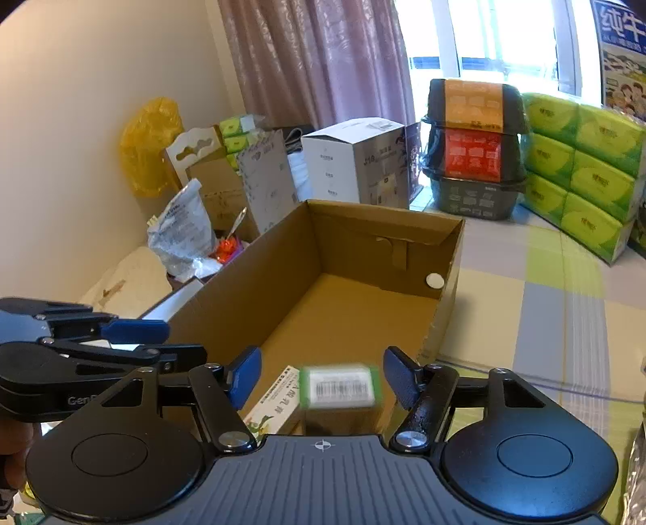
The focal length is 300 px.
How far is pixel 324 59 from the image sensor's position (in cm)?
121.8

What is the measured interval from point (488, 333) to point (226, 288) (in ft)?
1.04

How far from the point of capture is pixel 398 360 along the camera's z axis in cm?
11.2

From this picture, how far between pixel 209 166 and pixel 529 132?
40.45 inches

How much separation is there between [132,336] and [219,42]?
6.815 ft

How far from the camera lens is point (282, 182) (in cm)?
130.3

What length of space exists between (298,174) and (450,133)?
42.59 inches

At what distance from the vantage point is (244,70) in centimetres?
146.1

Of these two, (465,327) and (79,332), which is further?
(465,327)

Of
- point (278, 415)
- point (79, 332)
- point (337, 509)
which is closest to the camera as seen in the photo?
point (337, 509)

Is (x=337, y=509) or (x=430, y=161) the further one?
(x=430, y=161)

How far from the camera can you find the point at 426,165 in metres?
0.52

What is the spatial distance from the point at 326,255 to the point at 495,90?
0.40 meters

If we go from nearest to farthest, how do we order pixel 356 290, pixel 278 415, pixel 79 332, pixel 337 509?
pixel 337 509, pixel 79 332, pixel 278 415, pixel 356 290

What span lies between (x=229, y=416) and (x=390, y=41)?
1531 millimetres

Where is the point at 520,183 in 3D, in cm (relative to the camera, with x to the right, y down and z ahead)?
(35.6, -17.0, 43.7)

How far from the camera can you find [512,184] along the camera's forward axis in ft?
1.43

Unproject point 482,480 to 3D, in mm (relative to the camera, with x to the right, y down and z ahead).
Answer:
(30, 37, 40)

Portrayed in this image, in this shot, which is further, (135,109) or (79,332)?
(135,109)

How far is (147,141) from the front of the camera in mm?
1096

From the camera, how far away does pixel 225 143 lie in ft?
4.18

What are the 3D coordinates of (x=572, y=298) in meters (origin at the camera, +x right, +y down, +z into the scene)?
(0.369, 0.029, 0.330)

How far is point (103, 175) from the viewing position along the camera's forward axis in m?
1.12
